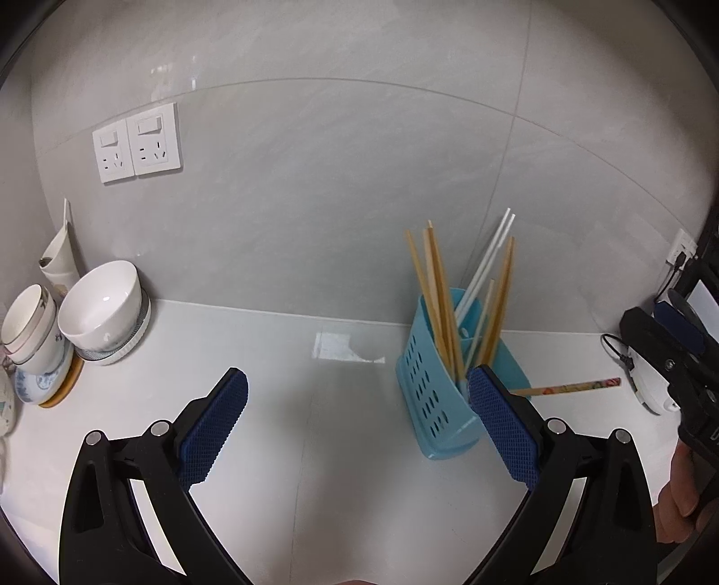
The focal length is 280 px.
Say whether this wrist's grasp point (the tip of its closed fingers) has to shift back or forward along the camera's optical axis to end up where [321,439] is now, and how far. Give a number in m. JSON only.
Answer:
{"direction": "forward", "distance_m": 0.167}

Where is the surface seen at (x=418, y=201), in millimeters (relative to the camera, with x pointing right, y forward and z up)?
(72, 306, 110)

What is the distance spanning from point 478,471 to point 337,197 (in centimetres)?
37.8

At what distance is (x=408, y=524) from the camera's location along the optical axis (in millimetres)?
224

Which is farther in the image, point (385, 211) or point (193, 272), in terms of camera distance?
point (193, 272)

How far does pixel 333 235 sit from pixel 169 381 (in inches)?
12.38

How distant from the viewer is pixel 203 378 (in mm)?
335

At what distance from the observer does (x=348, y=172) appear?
285 millimetres

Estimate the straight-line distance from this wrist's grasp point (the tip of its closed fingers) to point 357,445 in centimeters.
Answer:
22.0

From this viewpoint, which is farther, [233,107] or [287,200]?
[287,200]

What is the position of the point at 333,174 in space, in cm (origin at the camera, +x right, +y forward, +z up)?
(-2.6, 28.7, 13.5)

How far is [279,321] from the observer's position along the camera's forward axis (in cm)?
42.8

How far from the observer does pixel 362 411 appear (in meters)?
0.33

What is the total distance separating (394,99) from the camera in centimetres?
22.8

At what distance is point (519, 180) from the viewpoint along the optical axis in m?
0.27

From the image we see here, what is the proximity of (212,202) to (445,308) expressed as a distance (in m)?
0.30

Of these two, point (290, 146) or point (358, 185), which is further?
point (358, 185)

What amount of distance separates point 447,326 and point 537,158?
23.4 cm

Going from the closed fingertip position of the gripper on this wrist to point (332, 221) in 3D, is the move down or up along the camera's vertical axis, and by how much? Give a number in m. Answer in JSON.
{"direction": "up", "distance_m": 0.125}

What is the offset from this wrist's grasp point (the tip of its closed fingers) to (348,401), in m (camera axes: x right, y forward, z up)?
(-0.011, 0.211, -0.102)

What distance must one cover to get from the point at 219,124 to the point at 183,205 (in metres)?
0.12

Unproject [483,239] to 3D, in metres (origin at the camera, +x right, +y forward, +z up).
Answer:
(0.168, 0.334, 0.075)

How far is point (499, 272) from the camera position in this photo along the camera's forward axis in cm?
36.7

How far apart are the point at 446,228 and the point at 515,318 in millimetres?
235

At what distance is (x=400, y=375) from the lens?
0.36m
